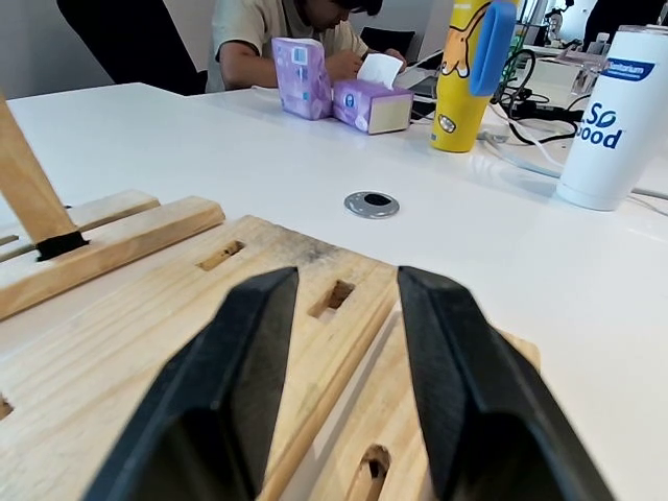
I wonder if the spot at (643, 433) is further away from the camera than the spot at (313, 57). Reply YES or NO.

NO

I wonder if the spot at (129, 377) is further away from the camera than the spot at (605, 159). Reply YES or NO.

NO

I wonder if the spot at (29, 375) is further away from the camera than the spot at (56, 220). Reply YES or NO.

NO

